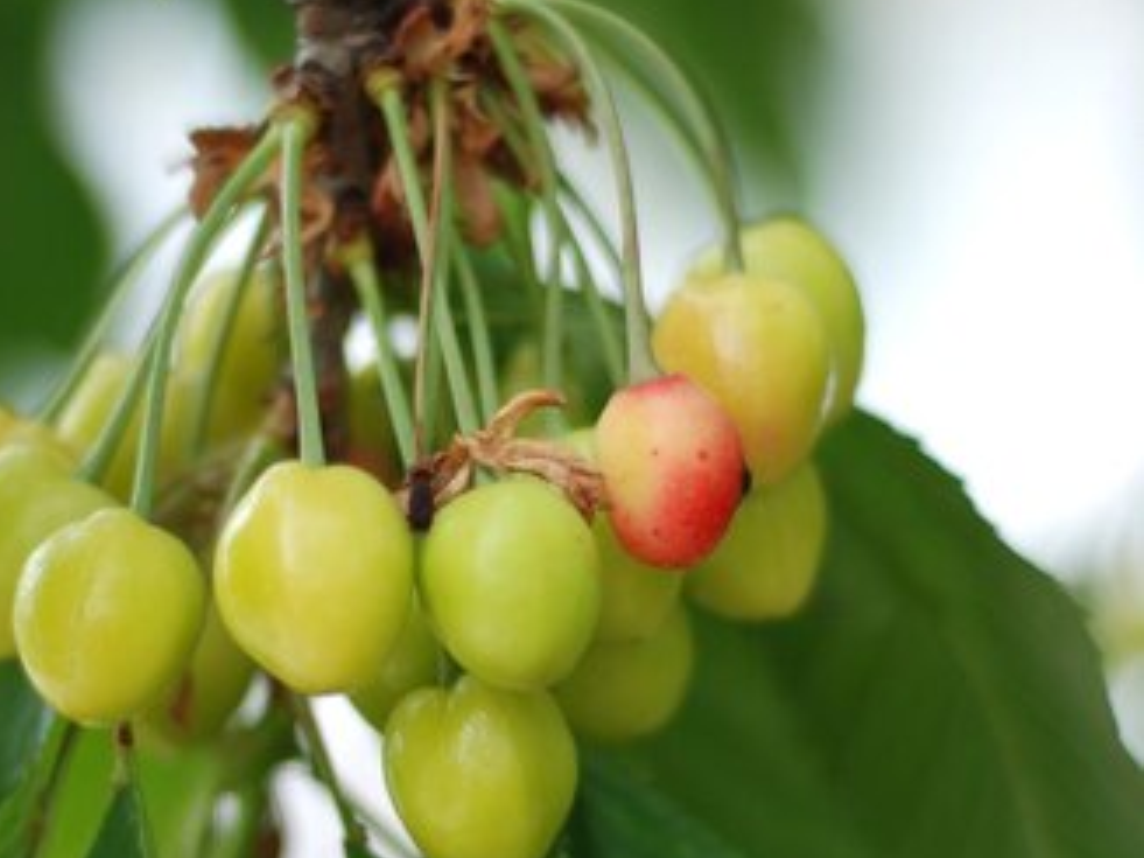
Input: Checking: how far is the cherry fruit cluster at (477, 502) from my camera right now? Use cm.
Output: about 34.8 cm
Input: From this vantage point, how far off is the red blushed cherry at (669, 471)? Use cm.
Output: about 35.1 cm
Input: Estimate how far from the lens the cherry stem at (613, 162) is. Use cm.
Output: about 36.5 cm
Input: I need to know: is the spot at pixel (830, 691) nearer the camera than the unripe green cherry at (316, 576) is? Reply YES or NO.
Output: NO
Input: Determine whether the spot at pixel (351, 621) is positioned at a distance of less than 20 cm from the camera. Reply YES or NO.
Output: NO
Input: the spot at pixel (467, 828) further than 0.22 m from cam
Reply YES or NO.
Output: YES
